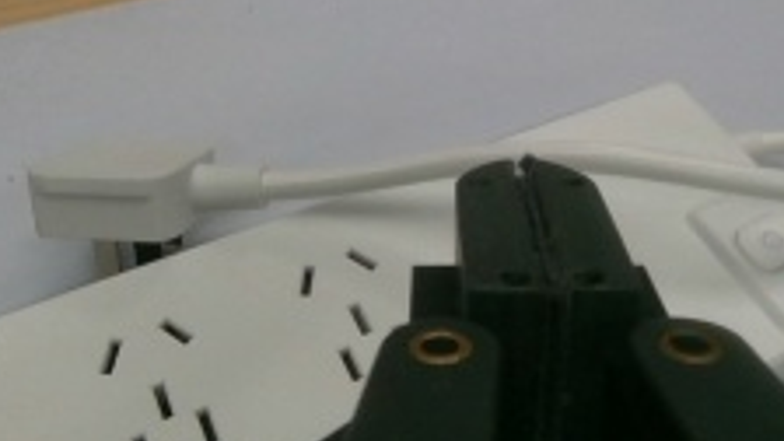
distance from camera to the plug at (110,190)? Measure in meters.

Roughly 0.169 m.

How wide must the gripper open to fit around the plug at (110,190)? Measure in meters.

Roughly 0.023 m.

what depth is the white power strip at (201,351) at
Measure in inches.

Roughly 6.4 in.

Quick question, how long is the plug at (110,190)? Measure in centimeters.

Roughly 3.5 cm.

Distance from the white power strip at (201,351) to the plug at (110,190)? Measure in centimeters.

Roughly 4.2 cm.

